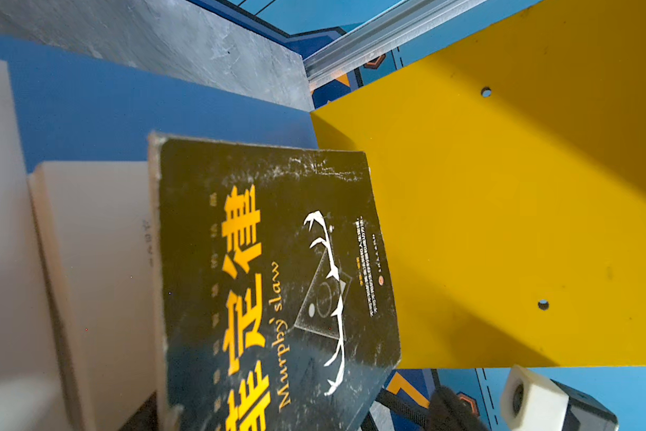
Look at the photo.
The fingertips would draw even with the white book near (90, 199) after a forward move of 3 cm.
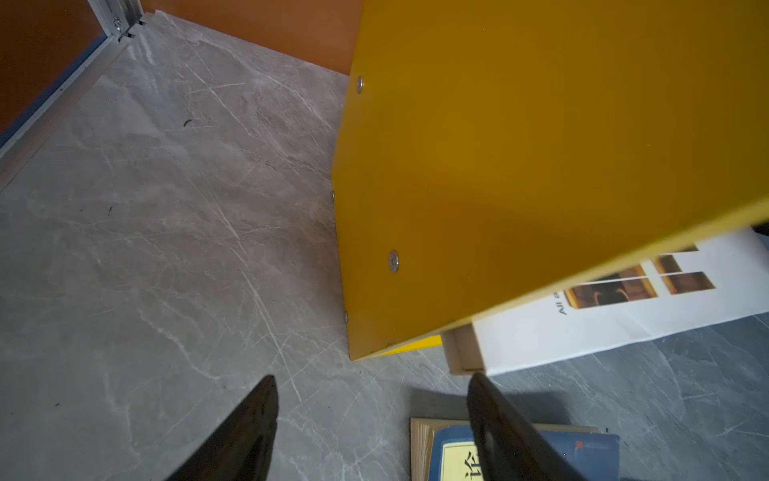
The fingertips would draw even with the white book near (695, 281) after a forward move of 6 cm.
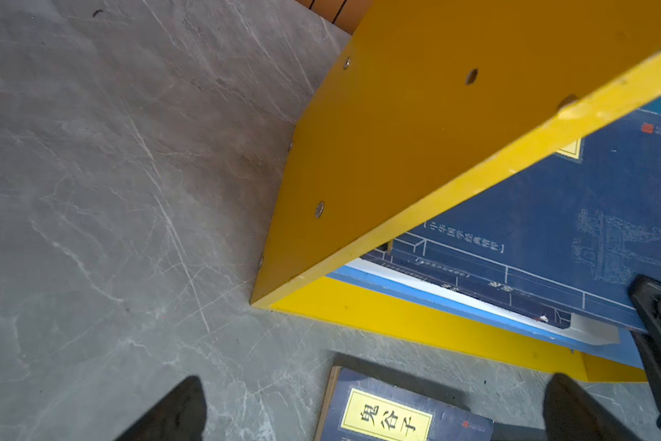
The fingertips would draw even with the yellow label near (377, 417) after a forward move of 14 cm.
